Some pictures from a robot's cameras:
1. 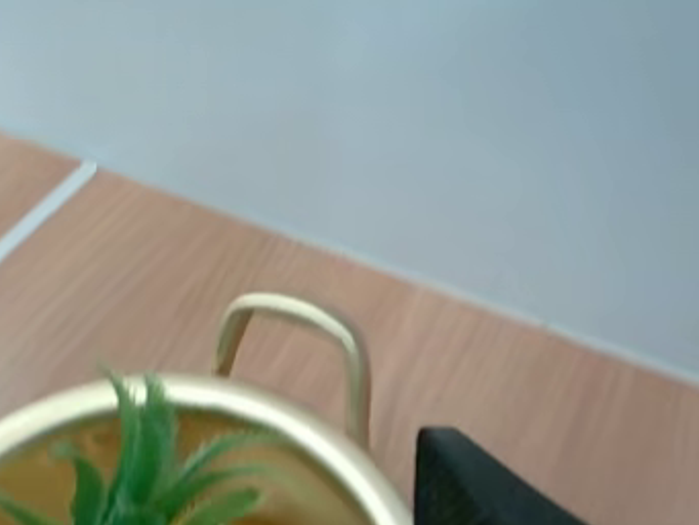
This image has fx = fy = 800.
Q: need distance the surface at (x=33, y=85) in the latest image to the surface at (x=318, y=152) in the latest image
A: ~19.5 cm
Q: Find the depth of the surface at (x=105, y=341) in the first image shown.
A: ~35.7 cm
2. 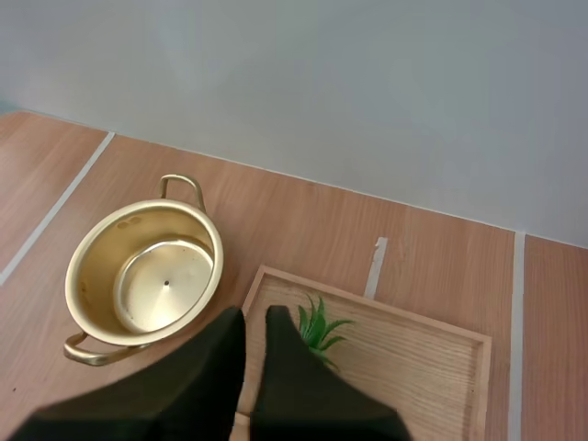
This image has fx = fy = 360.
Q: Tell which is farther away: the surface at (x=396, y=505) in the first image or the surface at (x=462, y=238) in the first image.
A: the surface at (x=462, y=238) in the first image
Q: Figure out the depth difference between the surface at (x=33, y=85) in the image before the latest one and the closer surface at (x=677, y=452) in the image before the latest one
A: ~12.9 cm
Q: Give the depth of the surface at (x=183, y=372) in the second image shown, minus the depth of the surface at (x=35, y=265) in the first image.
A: -32.4 cm
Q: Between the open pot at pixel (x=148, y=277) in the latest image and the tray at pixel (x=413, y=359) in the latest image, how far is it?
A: ~32.6 cm
